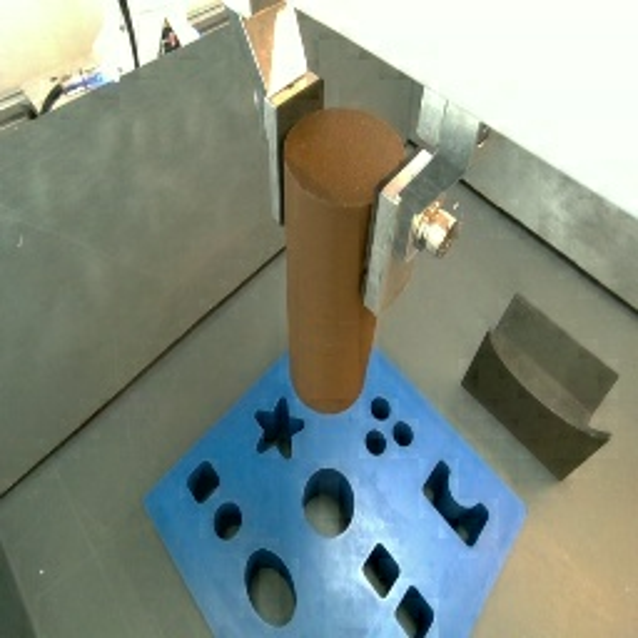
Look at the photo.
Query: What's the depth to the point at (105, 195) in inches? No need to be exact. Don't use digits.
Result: fifteen inches
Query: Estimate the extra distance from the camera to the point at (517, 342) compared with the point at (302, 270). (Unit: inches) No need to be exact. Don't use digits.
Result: twelve inches
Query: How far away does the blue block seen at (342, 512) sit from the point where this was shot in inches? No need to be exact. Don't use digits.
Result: fourteen inches
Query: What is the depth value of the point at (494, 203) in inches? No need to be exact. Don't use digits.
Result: twenty-three inches
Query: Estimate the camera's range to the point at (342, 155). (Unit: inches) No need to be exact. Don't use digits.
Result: five inches
